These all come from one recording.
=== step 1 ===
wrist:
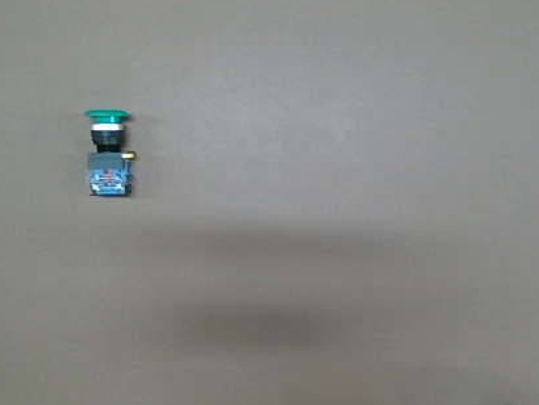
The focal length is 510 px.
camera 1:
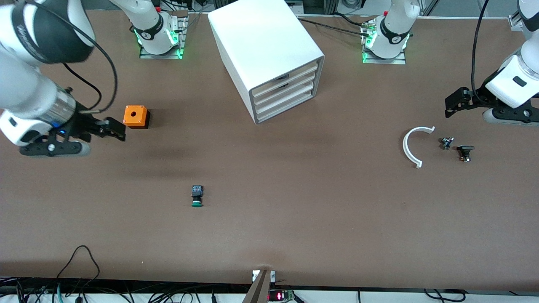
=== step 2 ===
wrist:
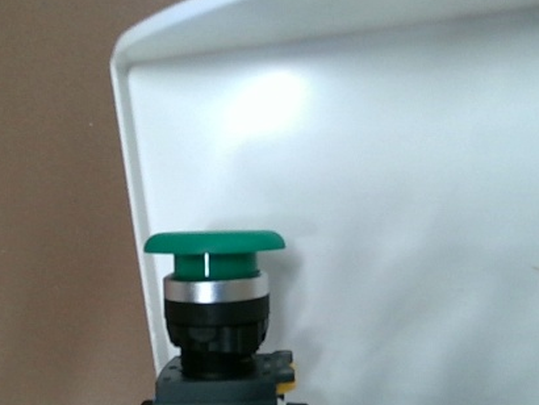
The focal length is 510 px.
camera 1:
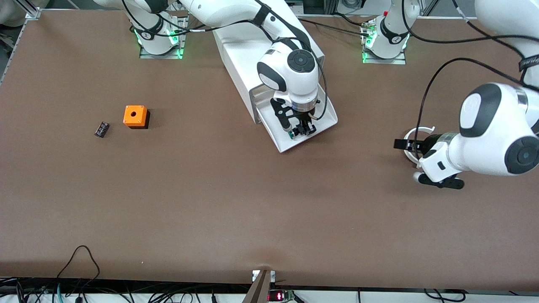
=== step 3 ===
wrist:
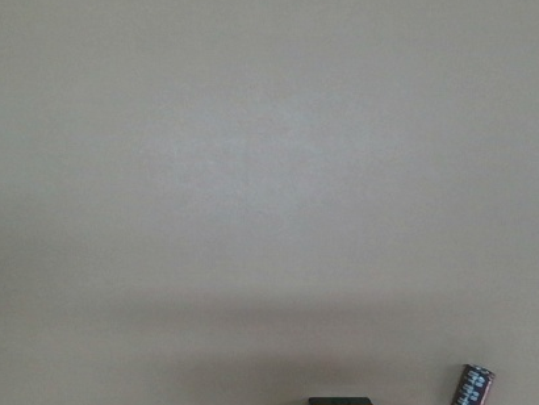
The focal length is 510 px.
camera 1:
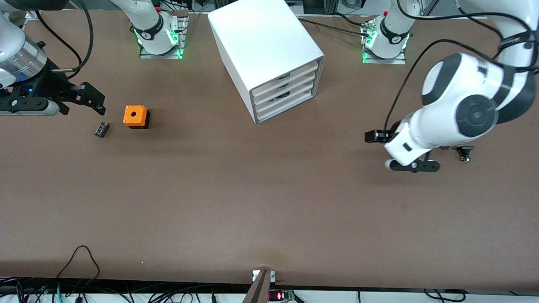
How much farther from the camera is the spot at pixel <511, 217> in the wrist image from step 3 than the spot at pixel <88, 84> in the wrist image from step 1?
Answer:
8.4 cm
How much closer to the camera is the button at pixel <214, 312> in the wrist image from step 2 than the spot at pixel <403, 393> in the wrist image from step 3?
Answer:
43.8 cm
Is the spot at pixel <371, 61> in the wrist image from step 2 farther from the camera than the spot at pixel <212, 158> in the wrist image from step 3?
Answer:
no
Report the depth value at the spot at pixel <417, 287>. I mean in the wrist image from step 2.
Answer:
around 17.4 cm
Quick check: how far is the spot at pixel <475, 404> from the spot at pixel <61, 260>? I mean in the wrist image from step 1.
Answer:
around 45.1 cm
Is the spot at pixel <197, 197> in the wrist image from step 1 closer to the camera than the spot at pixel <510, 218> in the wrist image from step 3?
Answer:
yes
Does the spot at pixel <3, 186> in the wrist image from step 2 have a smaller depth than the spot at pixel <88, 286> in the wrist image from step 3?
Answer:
yes
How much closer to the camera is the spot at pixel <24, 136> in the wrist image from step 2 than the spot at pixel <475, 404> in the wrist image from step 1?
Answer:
24.8 cm
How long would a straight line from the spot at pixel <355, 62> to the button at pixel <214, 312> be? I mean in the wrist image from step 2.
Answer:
around 9.2 cm
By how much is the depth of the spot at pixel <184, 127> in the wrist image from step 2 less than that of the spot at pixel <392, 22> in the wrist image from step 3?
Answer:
40.2 cm
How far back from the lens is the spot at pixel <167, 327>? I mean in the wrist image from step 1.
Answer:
around 50.9 cm
